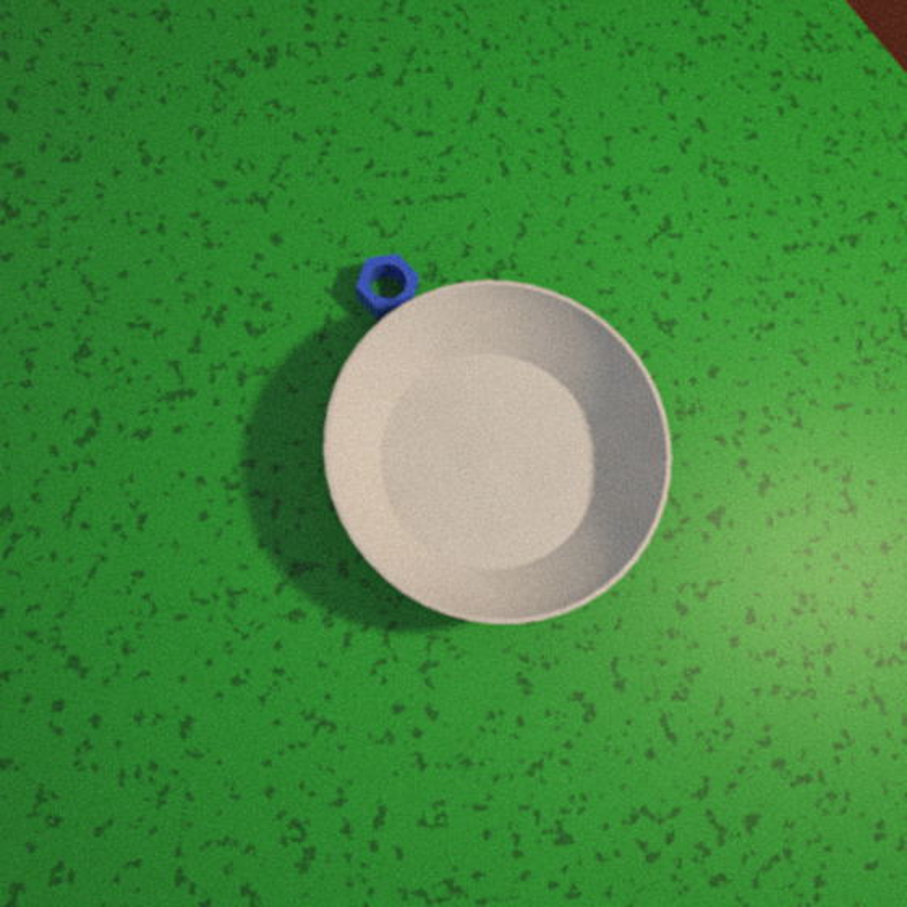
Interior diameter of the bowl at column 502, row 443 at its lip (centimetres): 11 centimetres
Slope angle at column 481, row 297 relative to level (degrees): 59°
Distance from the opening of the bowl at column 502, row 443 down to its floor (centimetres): 2 centimetres
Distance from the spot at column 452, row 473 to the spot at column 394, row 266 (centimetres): 8 centimetres
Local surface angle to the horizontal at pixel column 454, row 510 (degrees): 0°
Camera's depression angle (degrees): 76°
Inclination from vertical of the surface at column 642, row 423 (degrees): 35°
